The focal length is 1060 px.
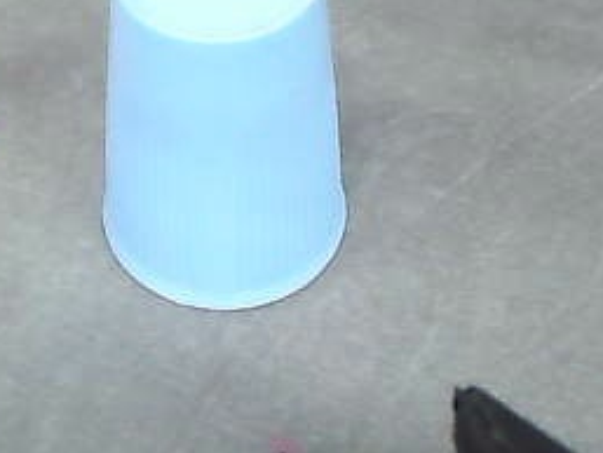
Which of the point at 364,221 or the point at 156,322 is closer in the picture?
the point at 156,322

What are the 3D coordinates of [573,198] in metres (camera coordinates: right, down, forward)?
(0.094, -0.010, 0.376)

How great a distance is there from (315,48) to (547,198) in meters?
0.125

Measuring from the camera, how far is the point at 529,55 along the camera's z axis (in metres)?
0.416

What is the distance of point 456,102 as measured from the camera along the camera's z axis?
401 millimetres

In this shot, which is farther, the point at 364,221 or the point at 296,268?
the point at 364,221

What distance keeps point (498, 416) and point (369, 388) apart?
0.211 m

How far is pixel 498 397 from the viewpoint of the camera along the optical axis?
33.1cm

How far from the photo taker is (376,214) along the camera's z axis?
1.212ft

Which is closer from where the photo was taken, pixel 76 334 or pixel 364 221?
pixel 76 334

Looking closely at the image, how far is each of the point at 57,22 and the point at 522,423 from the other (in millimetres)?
340

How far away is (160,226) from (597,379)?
14.1cm

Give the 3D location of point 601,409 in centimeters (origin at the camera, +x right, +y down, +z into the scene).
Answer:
(8.9, 5.4, 33.1)

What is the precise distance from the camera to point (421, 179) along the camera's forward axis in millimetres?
379

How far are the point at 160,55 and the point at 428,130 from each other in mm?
146

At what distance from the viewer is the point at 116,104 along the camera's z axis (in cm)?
30.4

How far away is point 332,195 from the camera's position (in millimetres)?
343

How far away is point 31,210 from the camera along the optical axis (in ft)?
1.197

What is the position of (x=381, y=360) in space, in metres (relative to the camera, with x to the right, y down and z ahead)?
(0.025, 0.042, 0.337)

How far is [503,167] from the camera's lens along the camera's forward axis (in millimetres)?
383

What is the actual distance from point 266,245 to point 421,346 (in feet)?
0.194
